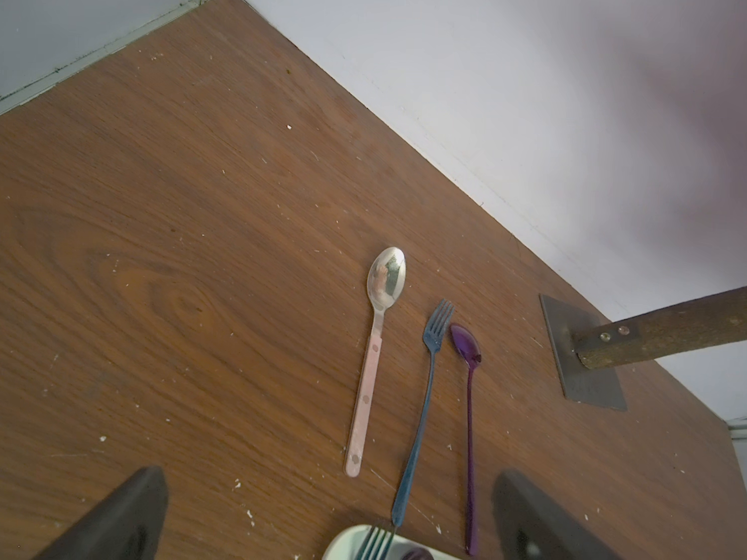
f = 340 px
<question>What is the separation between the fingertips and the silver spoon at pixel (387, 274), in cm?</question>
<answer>28.8</answer>
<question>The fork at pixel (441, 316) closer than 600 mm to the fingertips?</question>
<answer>Yes</answer>
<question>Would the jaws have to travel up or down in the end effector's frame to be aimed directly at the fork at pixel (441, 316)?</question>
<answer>down</answer>
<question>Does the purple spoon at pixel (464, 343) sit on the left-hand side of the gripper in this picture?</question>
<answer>No</answer>
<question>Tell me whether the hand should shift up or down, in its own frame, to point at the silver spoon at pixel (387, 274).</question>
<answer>down</answer>
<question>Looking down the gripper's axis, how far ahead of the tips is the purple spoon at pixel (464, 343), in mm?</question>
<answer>259</answer>
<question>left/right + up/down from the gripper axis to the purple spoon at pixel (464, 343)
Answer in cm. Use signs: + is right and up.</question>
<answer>16.1, -14.6</answer>
